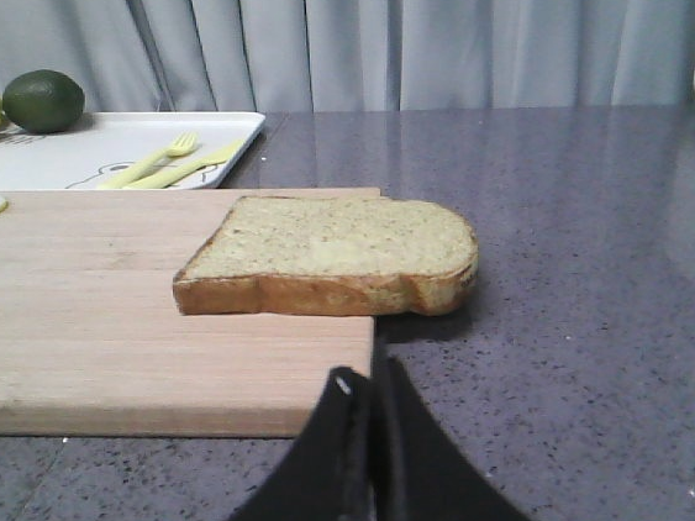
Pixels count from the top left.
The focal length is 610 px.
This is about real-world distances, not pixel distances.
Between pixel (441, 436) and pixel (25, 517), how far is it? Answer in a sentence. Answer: Measured in 3D, the distance from pixel (25, 517) to pixel (441, 436) is 7.0 inches.
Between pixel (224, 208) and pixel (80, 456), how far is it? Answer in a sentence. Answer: Measured in 3D, the distance from pixel (80, 456) to pixel (224, 208) is 8.4 inches.
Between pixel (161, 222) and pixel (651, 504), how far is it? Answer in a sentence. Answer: Measured in 3D, the distance from pixel (651, 504) to pixel (161, 222) is 12.1 inches.
